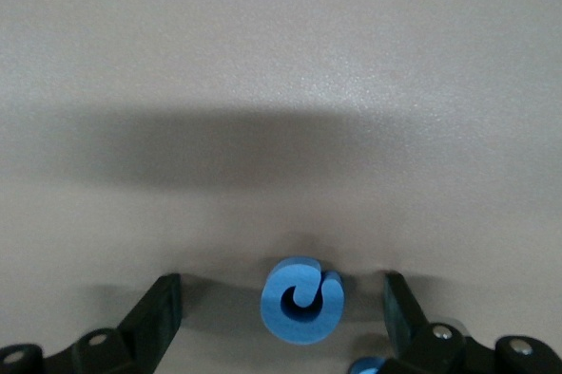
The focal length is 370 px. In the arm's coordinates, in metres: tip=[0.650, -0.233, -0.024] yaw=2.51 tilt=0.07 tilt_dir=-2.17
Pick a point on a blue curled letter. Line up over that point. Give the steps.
Blue curled letter: pixel (302, 298)
Where the gripper would land: (282, 281)
Offset right in the picture ~ 0.010 m
Offset up in the picture ~ 0.003 m
Picture right, in the arm's axes = (cos(yaw), sin(yaw)) = (cos(2.51), sin(2.51)) = (-0.807, 0.590)
Picture up, in the arm's axes = (-sin(yaw), cos(yaw)) = (-0.590, -0.807)
Move = offset right * picture right + offset up * picture up = 0.010 * (-0.807, 0.590) + 0.003 * (-0.590, -0.807) = (-0.010, 0.003) m
Target = tip + move = (0.650, -0.233) + (-0.010, 0.003) = (0.640, -0.230) m
Length of the move = sqrt((-0.010)**2 + 0.003**2) = 0.010 m
Lined up to begin with (within 0.02 m)? 0.010 < 0.02, so yes
